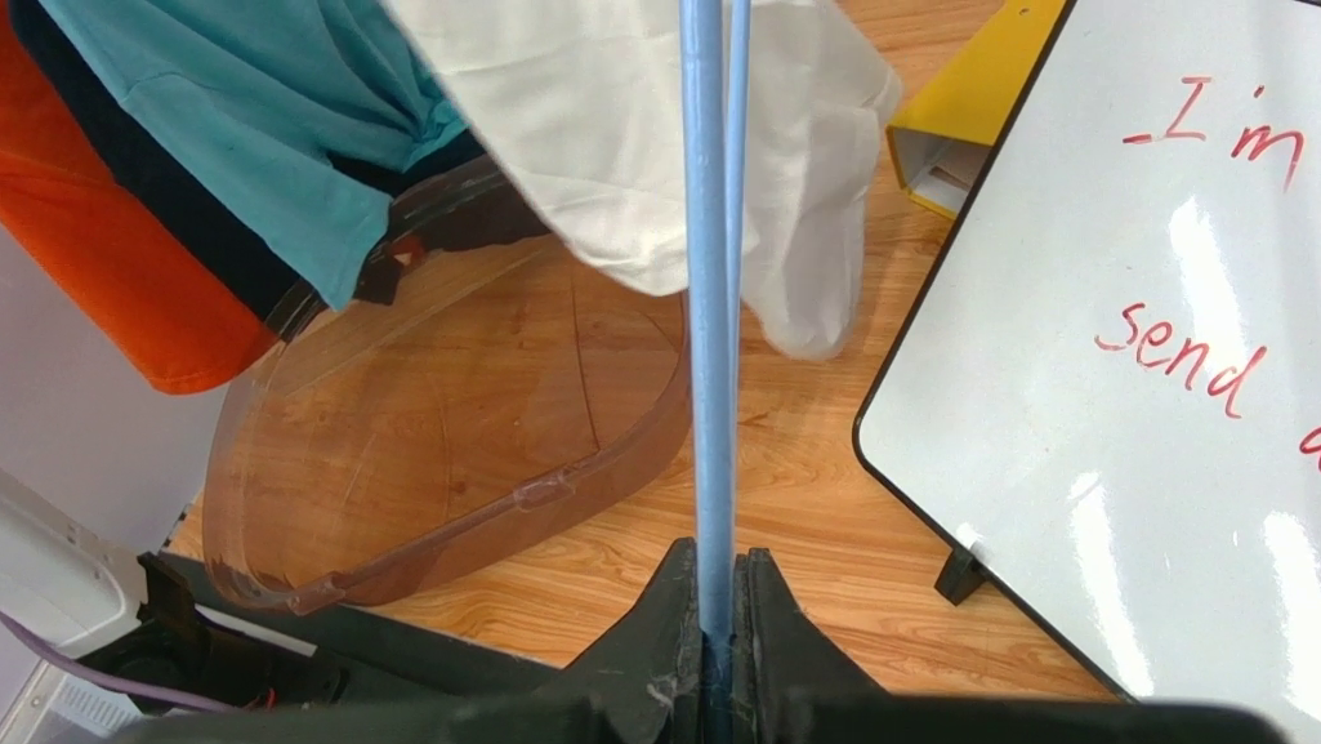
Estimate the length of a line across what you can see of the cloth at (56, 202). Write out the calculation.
True size ≈ 7.5 cm
Endpoints: (14, 237), (104, 165)
Size in the image = √((104 - 14)² + (237 - 165)²) = 115 px
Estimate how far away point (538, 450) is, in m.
0.679
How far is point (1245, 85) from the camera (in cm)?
35.4
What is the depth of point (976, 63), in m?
0.562
